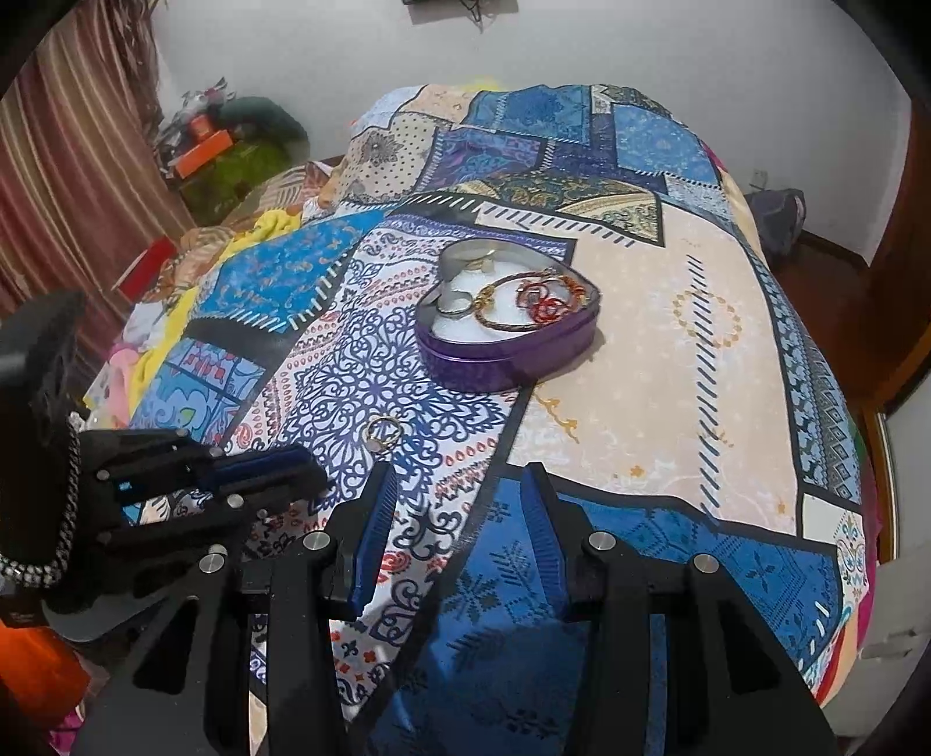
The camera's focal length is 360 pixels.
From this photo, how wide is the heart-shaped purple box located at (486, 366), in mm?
97 mm
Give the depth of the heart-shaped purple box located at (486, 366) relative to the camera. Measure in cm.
Close to 17.0 cm.
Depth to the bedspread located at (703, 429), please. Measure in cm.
Approximately 15.3 cm.
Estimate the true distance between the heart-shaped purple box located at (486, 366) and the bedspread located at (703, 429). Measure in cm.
approx 11.9 cm
